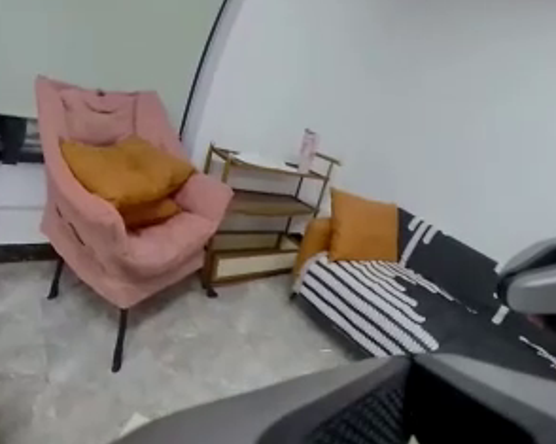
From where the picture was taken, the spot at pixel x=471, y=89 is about 4.3 feet away.
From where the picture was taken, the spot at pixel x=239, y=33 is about 4.5 feet away.
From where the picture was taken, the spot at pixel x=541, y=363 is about 2.7 feet away.
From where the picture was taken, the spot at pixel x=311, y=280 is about 4.6 feet away.
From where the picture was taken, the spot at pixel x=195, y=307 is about 4.8 feet away.
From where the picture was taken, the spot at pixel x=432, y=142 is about 5.0 feet away.
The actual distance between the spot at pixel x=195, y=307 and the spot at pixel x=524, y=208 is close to 5.8 feet.
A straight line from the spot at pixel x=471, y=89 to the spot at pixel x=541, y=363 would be 5.2 feet long.
